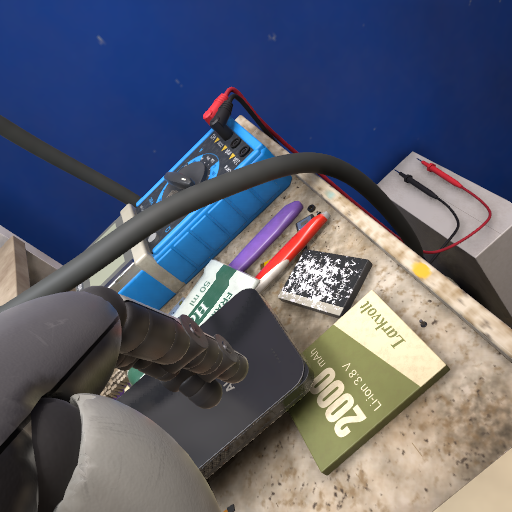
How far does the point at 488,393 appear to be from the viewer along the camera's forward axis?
0.601 ft

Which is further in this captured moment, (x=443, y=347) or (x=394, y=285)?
(x=394, y=285)

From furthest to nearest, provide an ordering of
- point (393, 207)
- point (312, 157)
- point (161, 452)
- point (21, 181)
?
point (21, 181) → point (393, 207) → point (312, 157) → point (161, 452)

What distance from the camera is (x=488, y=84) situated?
0.82 metres

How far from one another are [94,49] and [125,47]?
37mm

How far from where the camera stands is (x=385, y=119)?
78.8 cm

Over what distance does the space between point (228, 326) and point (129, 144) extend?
48.1cm

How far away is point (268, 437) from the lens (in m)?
0.23

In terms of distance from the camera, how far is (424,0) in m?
0.71

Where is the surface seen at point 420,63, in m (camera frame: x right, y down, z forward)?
(0.257, -0.301, 0.760)

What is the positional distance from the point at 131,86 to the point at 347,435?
556 mm

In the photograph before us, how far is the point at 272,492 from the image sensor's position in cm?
21.6

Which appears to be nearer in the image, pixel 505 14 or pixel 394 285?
pixel 394 285

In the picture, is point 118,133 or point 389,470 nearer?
point 389,470

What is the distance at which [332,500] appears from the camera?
0.20 meters

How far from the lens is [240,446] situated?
21.6 cm

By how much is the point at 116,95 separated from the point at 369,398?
551 mm

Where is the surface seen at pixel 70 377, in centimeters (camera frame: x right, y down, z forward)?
(-3.1, 2.0, 8.1)

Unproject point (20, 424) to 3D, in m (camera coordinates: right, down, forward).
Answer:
(-0.032, 0.023, 0.065)

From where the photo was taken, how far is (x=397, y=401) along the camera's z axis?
198 millimetres

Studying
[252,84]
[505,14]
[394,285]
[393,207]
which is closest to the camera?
[394,285]

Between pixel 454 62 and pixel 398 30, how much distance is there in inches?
4.93
